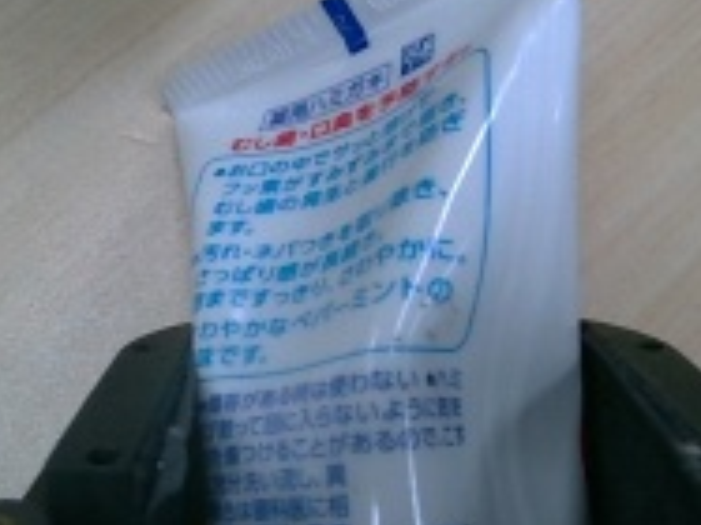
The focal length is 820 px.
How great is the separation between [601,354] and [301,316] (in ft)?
0.10

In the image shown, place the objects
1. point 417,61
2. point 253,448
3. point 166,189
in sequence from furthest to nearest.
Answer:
point 166,189, point 417,61, point 253,448

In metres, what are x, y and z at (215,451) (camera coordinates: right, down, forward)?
(-0.012, 0.017, 0.073)

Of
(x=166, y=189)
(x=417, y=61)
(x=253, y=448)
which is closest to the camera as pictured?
(x=253, y=448)

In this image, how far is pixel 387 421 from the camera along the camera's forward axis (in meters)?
0.07

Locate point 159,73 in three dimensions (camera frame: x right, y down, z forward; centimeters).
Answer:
(-2.9, -2.9, 12.5)

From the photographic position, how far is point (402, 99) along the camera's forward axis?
0.310ft

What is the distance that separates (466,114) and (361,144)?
1.5 centimetres

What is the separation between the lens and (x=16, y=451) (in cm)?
10.8

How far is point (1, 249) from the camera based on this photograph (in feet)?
0.38

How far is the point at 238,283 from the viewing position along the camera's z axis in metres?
0.08

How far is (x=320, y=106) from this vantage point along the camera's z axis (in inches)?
4.09

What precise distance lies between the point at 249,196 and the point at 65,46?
0.04 metres

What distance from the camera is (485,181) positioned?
0.272ft

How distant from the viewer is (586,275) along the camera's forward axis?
130 mm

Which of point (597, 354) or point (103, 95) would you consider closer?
point (597, 354)

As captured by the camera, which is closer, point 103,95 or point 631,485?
point 631,485

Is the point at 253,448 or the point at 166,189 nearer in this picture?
the point at 253,448

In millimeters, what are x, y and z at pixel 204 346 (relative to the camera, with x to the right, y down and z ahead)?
(-14, 8, 78)

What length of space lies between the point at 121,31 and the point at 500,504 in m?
0.09

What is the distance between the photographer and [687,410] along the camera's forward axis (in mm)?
75

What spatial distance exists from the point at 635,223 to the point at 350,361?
74mm
